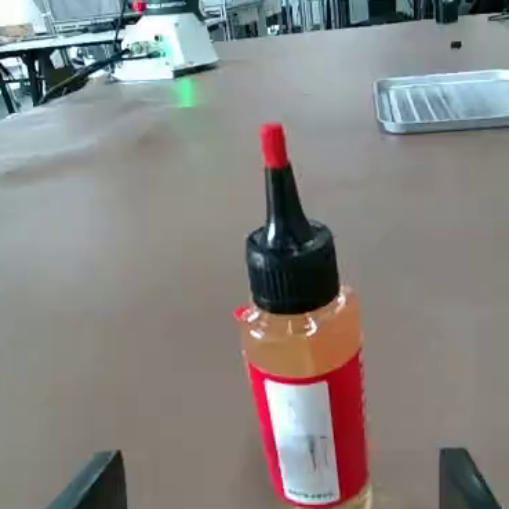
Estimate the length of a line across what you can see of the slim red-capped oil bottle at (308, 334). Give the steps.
Actual span ≈ 3.1 cm
Edge pixels: (242, 339), (360, 331)
Span in pixels = √((360 - 242)² + (339 - 331)²) = 118 px
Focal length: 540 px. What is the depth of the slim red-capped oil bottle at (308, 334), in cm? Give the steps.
Depth = focal length × actual span / span in pixels = 540 × 3.1 / 118 = 14.2 cm
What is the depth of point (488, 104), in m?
0.632
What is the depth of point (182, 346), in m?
0.270
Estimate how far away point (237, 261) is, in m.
0.346
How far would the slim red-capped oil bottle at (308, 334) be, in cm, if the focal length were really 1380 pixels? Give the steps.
Depth = focal length × actual span / span in pixels = 1380 × 3.1 / 118 = 36.3 cm
